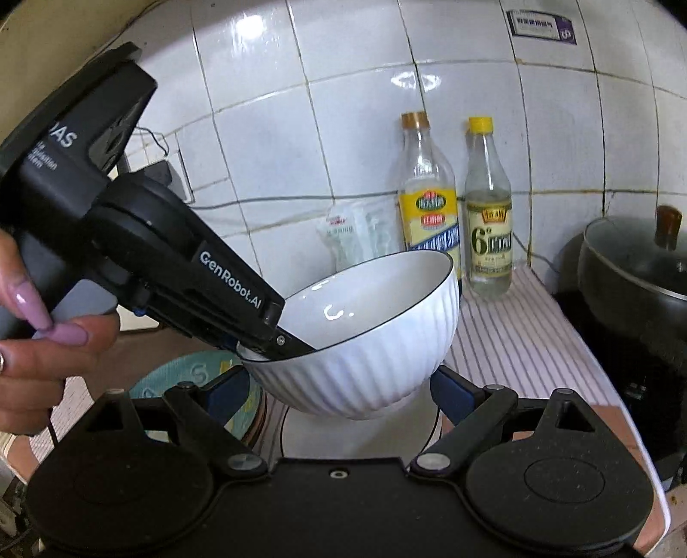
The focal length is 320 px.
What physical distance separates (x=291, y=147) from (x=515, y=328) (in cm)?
40.8

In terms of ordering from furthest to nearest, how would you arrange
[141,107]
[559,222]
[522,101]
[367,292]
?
[559,222] → [522,101] → [367,292] → [141,107]

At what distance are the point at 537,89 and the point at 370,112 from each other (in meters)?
0.263

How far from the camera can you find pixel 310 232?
502 mm

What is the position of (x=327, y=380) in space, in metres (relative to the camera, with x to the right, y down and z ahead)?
(-0.003, 0.030, 0.113)

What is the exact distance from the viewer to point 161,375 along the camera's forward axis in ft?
1.184

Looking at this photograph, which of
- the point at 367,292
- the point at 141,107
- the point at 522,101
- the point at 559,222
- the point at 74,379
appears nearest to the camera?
the point at 141,107

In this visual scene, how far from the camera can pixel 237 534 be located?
0.038m

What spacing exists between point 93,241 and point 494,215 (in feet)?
1.391

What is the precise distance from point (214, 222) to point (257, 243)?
0.086 meters

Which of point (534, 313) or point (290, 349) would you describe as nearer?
point (290, 349)

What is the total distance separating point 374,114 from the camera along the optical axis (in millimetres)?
391

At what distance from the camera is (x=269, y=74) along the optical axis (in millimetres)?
373

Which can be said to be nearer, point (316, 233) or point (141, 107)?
point (141, 107)

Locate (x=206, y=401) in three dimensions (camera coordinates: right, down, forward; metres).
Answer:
(-0.044, 0.035, 0.098)

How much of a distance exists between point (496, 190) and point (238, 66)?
417 millimetres

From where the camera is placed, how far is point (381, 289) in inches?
7.80

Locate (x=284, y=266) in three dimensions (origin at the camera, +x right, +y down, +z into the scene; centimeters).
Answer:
(-8.8, -5.6, 54.1)

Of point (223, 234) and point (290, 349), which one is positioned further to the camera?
point (223, 234)

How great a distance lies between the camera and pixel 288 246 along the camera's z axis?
52.1 centimetres

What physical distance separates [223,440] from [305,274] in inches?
19.16

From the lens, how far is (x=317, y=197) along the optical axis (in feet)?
1.543

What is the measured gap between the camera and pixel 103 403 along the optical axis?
7.0 cm
